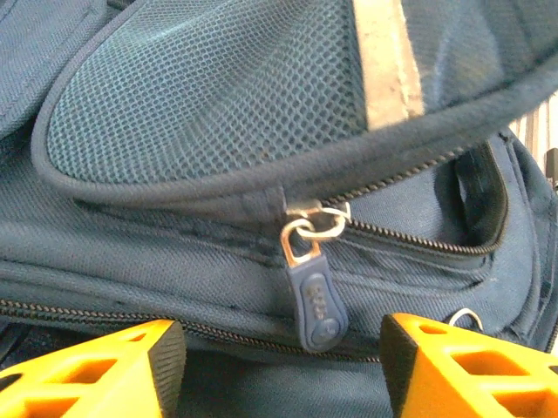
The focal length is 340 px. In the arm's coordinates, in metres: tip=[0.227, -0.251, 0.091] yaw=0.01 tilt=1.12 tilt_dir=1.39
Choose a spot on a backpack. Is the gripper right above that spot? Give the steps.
Backpack: at (268, 174)
Spot straight below the gripper: (283, 335)
Offset right in the image ≈ -0.018 m
Offset up in the image ≈ 0.021 m
Image right, in the arm's axes = (cos(yaw), sin(yaw)) = (cos(0.01), sin(0.01)) = (1.000, 0.010)
Image up, in the arm's axes = (-sin(yaw), cos(yaw)) = (-0.010, 1.000)
Move = offset right × image right + offset up × image up = -0.018 × (1.000, 0.010) + 0.021 × (-0.010, 1.000) = (-0.018, 0.021) m
New position = tip + move = (0.227, -0.251) + (-0.018, 0.021) = (0.209, -0.230) m
Length of the move = √((-0.018)² + 0.021²) = 0.028 m
Lined up (within 0.02 m)? 0.028 ≥ 0.02, so no
